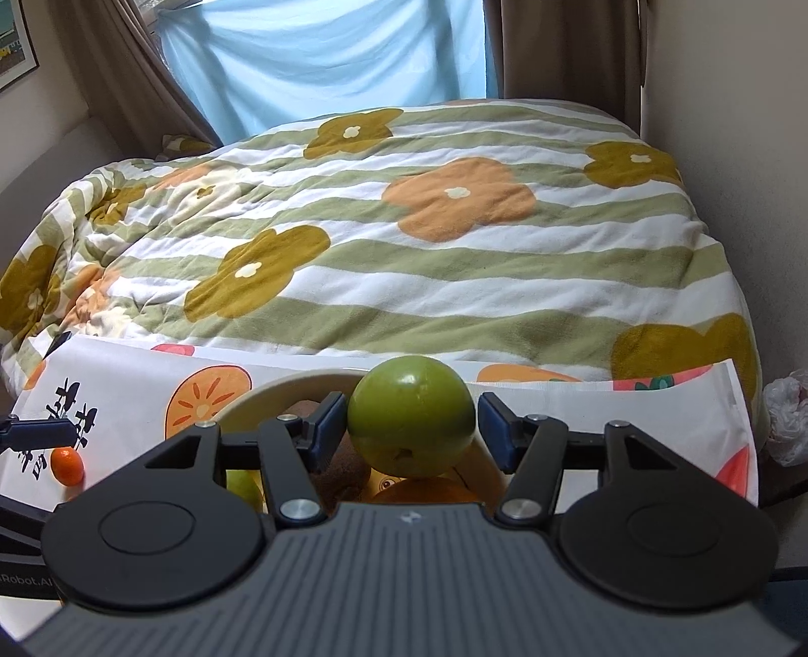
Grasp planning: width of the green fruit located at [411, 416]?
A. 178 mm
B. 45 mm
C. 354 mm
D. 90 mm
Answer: B
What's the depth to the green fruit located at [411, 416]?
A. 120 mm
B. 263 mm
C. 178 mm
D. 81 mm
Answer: A
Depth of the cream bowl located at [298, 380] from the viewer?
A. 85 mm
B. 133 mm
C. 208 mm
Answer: C
